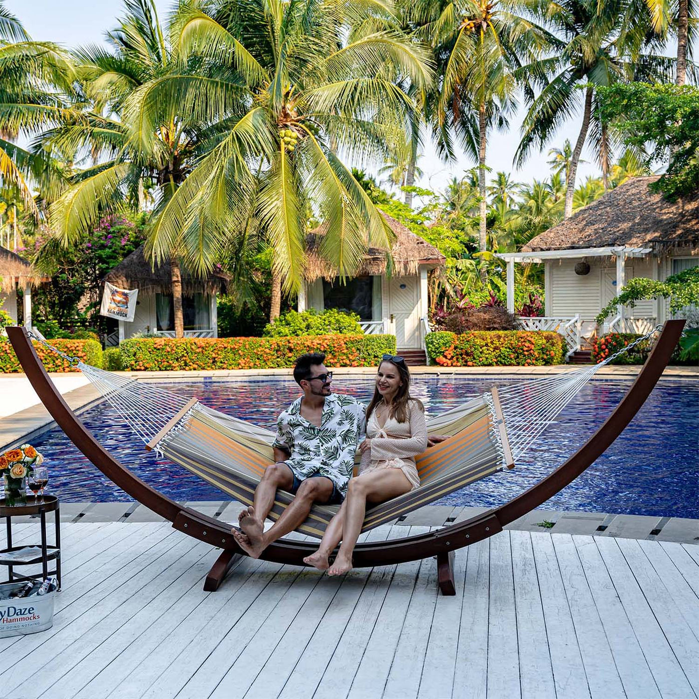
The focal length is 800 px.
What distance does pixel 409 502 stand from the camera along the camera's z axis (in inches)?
145

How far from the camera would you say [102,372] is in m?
4.47

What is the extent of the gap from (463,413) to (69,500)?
143 inches

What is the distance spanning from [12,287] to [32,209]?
14.7 ft

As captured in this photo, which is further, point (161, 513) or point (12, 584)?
point (161, 513)

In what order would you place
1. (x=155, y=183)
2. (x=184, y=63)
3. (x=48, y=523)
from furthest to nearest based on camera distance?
(x=155, y=183) → (x=184, y=63) → (x=48, y=523)

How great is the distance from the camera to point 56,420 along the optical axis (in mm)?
3910

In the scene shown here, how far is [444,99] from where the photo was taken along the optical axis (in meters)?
24.0

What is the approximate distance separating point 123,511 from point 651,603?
3.43 m

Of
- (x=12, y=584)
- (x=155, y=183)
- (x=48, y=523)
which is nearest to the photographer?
(x=12, y=584)

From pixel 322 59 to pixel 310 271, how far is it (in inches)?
197

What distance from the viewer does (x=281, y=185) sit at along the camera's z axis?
54.2ft

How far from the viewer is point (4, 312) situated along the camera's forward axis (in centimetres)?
1892

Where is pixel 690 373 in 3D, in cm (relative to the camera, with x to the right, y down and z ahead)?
(602, 42, 1409)

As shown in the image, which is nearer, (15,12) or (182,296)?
(15,12)

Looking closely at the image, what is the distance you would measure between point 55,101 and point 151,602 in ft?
59.0

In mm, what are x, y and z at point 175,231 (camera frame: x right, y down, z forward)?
(-3647, -2482, 16781)

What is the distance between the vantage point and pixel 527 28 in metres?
23.5

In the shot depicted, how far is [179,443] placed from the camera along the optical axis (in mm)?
4098

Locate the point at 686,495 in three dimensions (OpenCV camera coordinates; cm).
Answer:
(268, 116, 634)

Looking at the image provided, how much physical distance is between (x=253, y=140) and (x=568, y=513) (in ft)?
40.9

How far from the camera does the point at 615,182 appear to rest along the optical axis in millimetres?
45531
